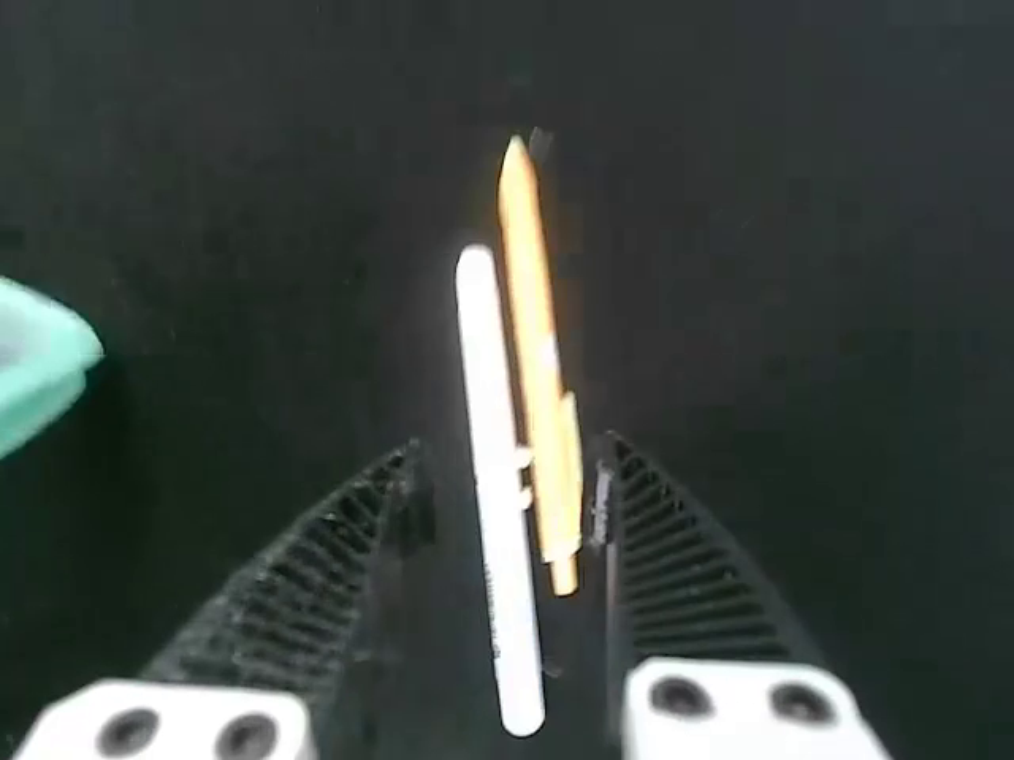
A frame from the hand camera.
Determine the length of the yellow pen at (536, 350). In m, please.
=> close to 0.147 meters
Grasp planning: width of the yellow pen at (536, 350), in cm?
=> About 1.3 centimeters, judging by the image.
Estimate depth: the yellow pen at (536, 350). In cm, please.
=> That's 22.4 centimeters.
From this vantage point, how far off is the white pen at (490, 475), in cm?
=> It's about 21.4 centimeters away.
